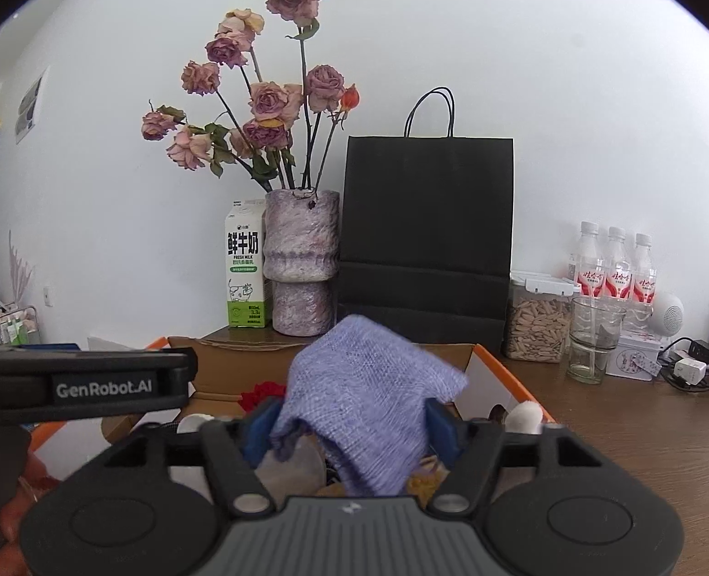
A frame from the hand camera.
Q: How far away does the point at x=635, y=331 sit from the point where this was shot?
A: 41.3 cm.
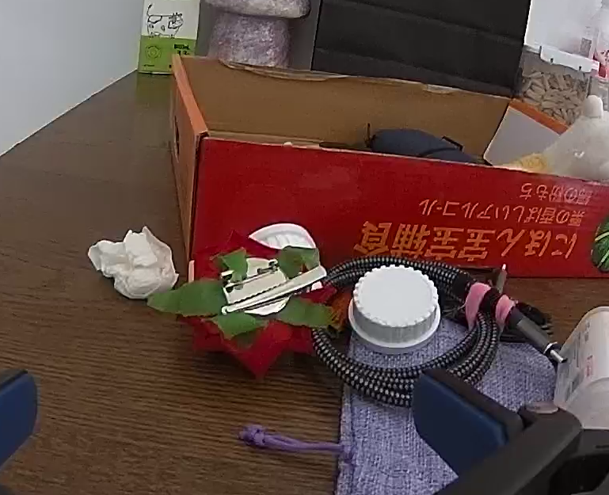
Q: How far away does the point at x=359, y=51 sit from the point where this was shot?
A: 68.5 cm.
